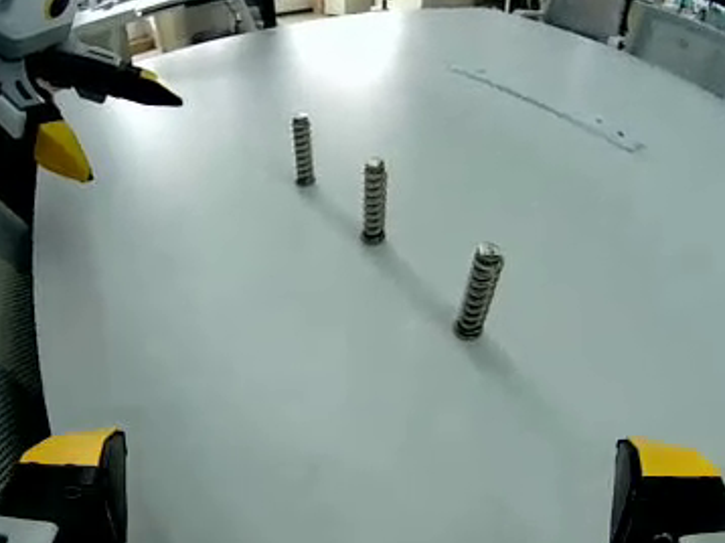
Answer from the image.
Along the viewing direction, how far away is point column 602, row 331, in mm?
234 mm.

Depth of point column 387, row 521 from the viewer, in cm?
16.2 cm.

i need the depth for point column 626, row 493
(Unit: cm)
7.9 cm.

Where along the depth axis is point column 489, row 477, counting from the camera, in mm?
175 mm.

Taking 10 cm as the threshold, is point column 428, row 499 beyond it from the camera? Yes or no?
Yes.

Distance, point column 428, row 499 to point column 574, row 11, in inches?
102.8 in.

